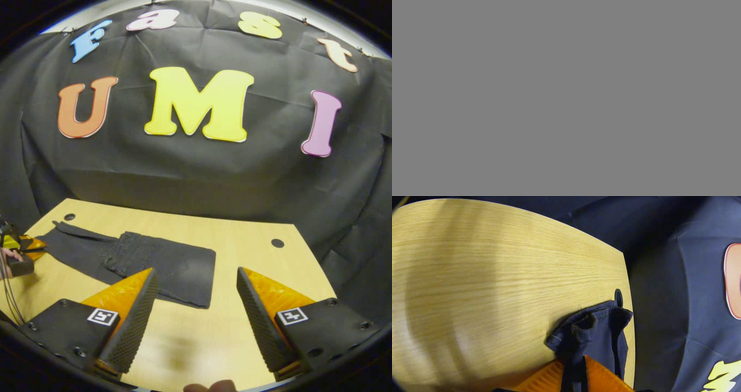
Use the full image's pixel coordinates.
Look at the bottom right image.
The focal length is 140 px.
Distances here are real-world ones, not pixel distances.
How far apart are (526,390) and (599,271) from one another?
219mm

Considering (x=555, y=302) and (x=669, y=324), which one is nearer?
(x=555, y=302)

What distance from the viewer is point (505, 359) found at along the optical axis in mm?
87

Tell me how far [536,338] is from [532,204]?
1.691ft

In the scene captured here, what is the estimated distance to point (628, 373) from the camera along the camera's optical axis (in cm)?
34.5

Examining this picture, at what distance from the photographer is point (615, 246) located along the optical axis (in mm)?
435

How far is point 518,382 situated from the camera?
0.292 feet

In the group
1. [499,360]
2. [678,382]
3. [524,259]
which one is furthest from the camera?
[678,382]

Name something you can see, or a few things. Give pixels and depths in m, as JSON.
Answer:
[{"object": "cuffs", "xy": [570, 333], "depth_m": 0.134}]

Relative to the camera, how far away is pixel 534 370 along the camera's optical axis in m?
0.104

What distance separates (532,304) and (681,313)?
16.14 inches

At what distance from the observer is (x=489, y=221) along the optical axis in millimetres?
88

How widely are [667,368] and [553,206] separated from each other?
2.526ft

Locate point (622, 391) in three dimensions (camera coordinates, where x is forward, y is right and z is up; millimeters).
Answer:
(67, 36, -73)

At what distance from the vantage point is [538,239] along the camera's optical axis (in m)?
0.131

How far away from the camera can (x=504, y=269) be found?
0.100 m

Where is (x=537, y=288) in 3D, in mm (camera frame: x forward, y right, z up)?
(125, -26, 6)

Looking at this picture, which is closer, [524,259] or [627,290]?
[524,259]
